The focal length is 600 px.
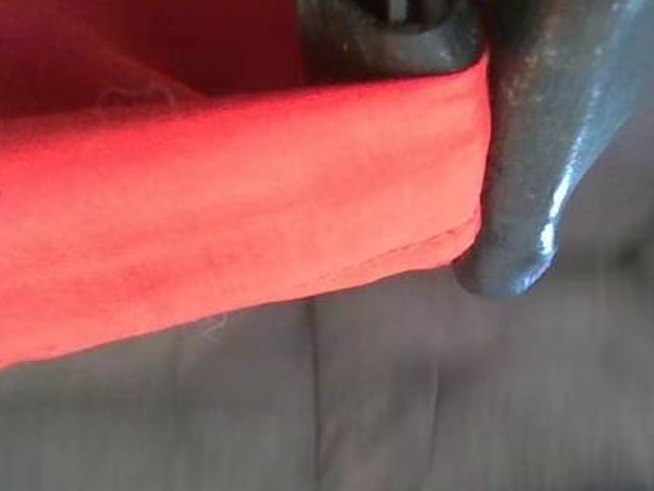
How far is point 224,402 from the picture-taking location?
2.074 feet

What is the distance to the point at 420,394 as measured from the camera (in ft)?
2.264

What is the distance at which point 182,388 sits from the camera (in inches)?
24.50

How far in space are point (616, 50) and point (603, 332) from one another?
819 mm

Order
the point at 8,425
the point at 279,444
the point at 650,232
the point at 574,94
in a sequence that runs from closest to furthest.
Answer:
1. the point at 574,94
2. the point at 8,425
3. the point at 279,444
4. the point at 650,232

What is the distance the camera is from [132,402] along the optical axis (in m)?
0.601

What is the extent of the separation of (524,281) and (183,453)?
0.562 m

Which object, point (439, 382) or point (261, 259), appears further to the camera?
point (439, 382)

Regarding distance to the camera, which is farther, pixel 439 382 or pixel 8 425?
pixel 439 382

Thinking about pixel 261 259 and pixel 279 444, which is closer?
pixel 261 259

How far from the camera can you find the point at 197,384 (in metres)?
0.630

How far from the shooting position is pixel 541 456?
2.276 feet

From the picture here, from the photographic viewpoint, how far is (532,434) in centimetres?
69.8

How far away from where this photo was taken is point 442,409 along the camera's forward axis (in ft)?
2.252

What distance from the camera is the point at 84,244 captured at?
6.3 centimetres

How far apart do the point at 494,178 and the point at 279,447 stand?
617mm

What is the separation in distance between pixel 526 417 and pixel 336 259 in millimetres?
713

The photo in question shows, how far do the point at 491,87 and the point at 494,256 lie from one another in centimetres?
3.1

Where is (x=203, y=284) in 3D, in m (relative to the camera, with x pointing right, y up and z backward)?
(-0.013, -0.004, -0.067)

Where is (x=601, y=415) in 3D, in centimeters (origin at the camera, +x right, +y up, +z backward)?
(35.9, -22.3, -73.6)

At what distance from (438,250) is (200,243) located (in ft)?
0.088

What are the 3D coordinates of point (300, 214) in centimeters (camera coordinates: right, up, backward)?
(-0.3, 0.3, -6.1)

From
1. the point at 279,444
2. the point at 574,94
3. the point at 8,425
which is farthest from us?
the point at 279,444
